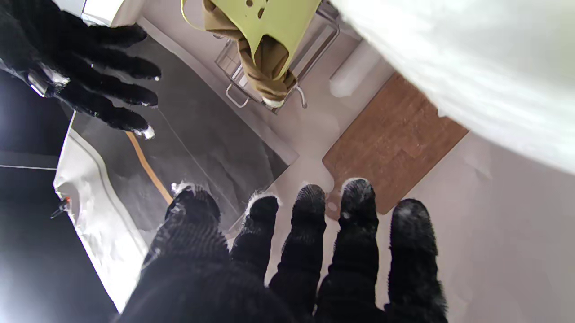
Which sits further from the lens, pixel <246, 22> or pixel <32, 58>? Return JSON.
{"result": "pixel <246, 22>"}
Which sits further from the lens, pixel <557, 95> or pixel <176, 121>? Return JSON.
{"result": "pixel <176, 121>"}
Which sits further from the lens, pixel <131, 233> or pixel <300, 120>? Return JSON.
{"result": "pixel <131, 233>"}
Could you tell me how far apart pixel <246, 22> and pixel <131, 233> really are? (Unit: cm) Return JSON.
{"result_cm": 78.6}
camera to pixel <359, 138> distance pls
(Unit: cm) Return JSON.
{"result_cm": 48.8}
